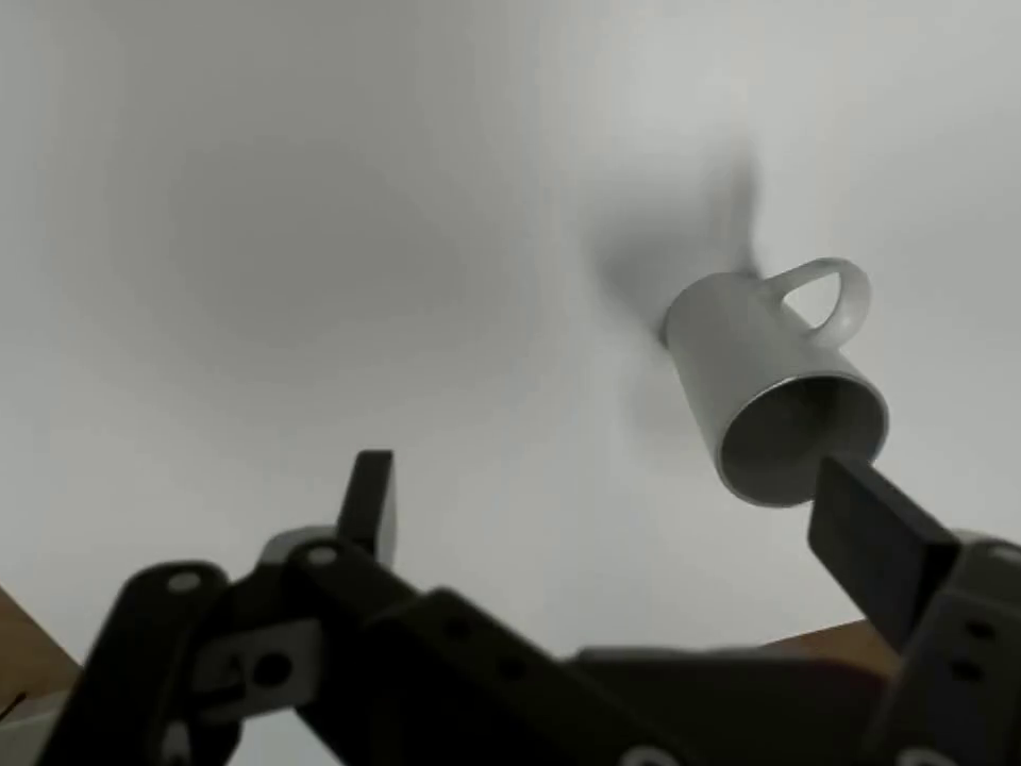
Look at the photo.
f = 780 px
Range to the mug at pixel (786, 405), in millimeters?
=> 438 millimeters
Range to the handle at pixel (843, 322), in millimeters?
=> 366 millimeters
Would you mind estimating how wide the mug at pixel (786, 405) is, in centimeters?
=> 8.8 centimeters
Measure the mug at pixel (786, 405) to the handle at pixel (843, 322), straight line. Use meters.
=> 0.083 meters
